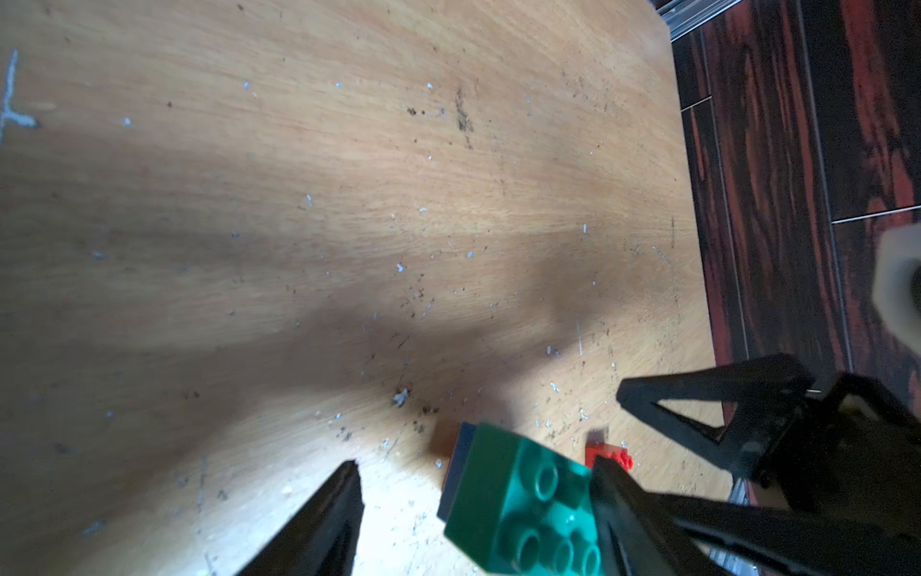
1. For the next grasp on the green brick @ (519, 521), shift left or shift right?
right
